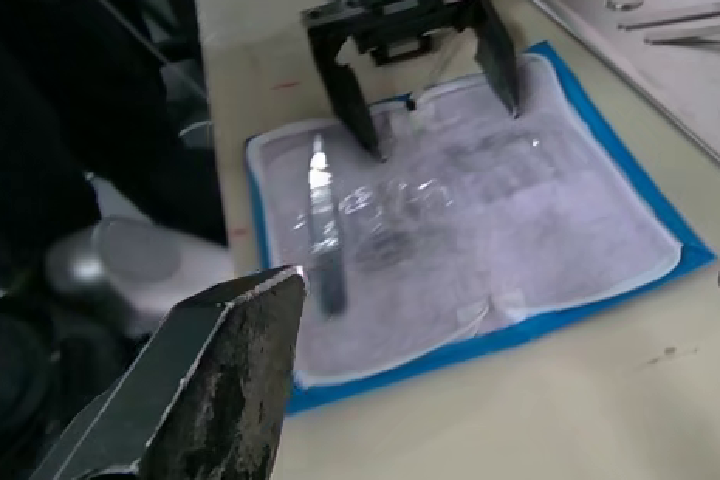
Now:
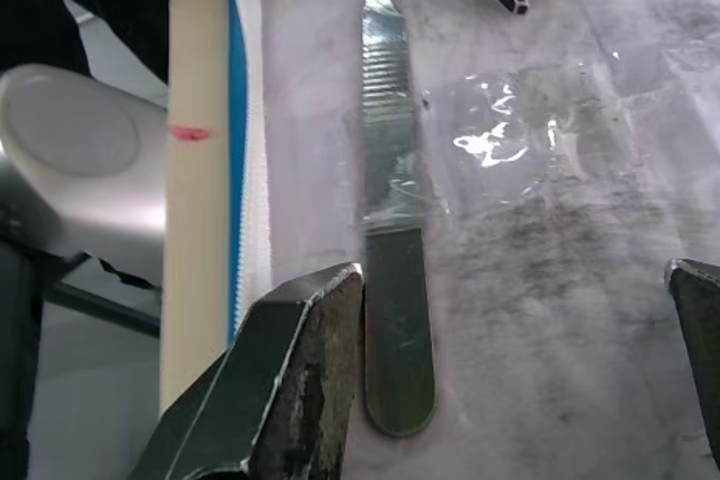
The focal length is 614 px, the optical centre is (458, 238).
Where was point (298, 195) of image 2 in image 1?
[288, 246]
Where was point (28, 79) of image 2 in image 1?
[109, 225]
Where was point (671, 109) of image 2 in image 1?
[443, 191]
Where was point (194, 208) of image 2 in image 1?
[243, 259]
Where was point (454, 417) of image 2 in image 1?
[354, 314]
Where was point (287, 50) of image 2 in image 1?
[277, 188]
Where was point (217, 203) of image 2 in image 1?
[253, 256]
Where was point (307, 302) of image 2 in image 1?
on the gripper
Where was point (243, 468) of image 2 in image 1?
on the gripper
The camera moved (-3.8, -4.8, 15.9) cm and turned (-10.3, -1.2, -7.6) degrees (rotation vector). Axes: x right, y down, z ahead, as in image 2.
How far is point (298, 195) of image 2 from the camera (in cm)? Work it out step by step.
Same point in image 1: (288, 246)
Lens distortion: small
Corrected for the turn = (288, 246) rotated by (10.3, 1.2, 7.6) degrees = (307, 113)
Shift in y = 113 - 195 = -82 px
Pixels from centre = 113 - 238 = -125 px
Depth = (focal length × move down - pixels from centre × move ahead) / shift = (614 × (-4.8) - (-125) × 15.9) / (-82) = (-2947.2 - (-1987.5)) / (-82) = -959.7 / (-82) = 11.7 cm
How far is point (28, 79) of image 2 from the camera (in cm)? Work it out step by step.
Same point in image 1: (109, 225)
Lens distortion: small
Corrected for the turn = (109, 225) rotated by (10.3, 1.2, 7.6) degrees = (129, 68)
Shift in x = 129 - 28 = 101 px
Pixels from centre = 129 - 458 = -329 px
Depth = (focal length × move right - pixels from centre × move ahead) / shift = (614 × (-3.8) - (-329) × 15.9) / 101 = (-2333.2 - (-5231.1)) / 101 = 2897.9 / 101 = 28.7 cm
